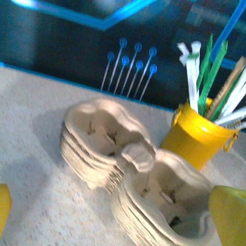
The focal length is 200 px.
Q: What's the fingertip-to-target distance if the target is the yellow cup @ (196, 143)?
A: Approximately 27.8 cm
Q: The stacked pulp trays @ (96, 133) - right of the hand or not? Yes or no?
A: No
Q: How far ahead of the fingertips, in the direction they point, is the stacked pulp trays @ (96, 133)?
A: Approximately 19.4 cm
